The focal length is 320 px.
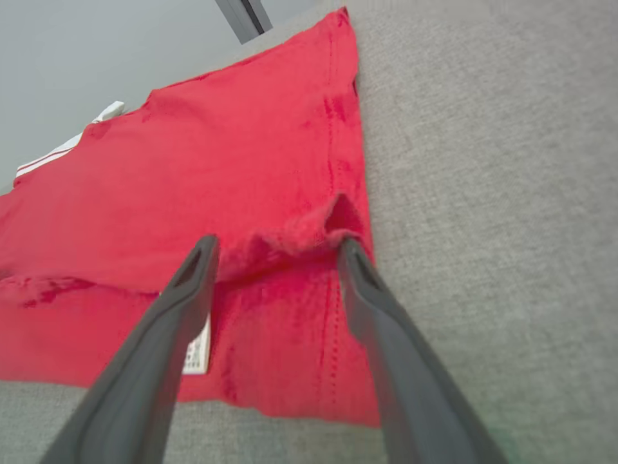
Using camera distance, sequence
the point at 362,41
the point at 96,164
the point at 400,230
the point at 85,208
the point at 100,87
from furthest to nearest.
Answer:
the point at 100,87, the point at 96,164, the point at 85,208, the point at 362,41, the point at 400,230

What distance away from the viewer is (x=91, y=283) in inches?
6.76

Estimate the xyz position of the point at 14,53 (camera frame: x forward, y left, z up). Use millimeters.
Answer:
(520, 552, 337)

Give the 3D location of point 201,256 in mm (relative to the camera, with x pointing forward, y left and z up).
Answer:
(93, 32, -7)

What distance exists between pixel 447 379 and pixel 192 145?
0.197m

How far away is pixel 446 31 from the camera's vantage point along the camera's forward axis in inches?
6.65

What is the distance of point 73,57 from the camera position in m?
0.541

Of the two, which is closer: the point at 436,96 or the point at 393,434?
the point at 393,434

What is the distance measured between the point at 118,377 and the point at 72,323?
5.80 inches

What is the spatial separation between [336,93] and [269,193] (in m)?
0.063

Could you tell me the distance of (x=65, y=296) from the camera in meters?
0.179

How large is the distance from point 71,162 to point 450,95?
340 mm

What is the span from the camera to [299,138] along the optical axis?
6.58 inches

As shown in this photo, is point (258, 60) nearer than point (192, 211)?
No

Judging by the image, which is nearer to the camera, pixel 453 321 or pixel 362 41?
pixel 453 321

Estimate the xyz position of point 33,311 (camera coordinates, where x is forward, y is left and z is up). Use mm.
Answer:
(183, 176, -51)

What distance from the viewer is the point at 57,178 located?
0.954ft

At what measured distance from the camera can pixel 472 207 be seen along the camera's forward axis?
11.5cm

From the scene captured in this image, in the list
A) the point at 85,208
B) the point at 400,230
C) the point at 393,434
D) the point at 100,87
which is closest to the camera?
the point at 393,434

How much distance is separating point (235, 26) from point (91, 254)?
0.508 metres

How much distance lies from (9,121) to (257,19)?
0.607 m

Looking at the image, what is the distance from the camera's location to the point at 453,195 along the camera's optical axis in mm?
119

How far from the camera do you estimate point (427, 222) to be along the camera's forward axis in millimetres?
118
